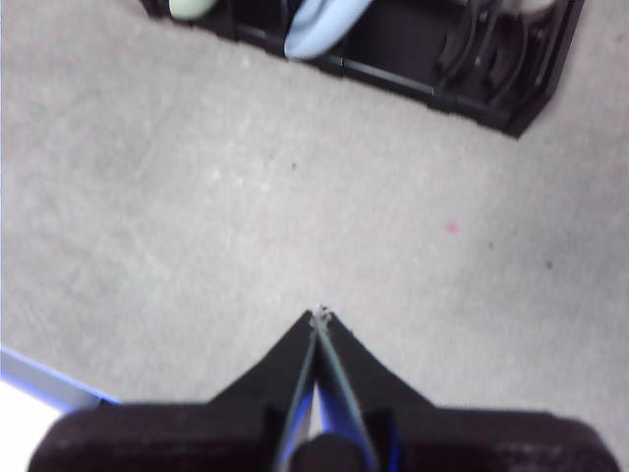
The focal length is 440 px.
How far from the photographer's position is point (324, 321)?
0.120 m

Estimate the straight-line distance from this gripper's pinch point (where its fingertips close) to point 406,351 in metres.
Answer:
0.272

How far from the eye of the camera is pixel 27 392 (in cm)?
39.5

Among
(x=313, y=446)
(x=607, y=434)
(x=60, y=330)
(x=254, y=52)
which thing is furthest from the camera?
(x=254, y=52)

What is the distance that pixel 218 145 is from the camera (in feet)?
1.428

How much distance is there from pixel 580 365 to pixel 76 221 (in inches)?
18.48

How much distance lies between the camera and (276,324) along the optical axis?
0.394 meters

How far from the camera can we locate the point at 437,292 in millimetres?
395

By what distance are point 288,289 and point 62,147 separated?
0.266 m

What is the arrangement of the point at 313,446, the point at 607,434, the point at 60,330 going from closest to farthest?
the point at 313,446 < the point at 607,434 < the point at 60,330

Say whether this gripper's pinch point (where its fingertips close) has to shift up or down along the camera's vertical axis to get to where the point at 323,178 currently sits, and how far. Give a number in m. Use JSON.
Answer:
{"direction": "up", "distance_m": 0.080}

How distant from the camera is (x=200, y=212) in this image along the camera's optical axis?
0.420 metres

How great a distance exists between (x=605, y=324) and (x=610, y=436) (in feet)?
0.297

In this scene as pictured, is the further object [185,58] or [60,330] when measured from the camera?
[185,58]

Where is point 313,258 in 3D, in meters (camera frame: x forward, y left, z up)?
(0.407, 0.009, -0.022)

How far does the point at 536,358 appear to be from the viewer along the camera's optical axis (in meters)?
0.379

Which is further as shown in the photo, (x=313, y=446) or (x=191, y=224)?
(x=191, y=224)

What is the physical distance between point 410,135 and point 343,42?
10.7 cm

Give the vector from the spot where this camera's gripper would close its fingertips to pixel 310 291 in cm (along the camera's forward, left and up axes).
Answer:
(26.6, 1.1, -2.6)

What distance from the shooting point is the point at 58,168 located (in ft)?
1.421

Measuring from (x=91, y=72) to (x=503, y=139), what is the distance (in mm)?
418

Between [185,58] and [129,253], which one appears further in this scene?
[185,58]

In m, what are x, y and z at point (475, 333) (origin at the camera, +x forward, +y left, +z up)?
(0.386, -0.133, -0.086)

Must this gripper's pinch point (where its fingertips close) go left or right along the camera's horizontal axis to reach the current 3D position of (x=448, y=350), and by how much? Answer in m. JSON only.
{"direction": "right", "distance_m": 0.109}

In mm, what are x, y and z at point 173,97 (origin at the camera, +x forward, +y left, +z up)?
(447, 150, 138)

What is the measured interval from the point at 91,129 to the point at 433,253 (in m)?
0.354

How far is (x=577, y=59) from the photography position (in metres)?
0.442
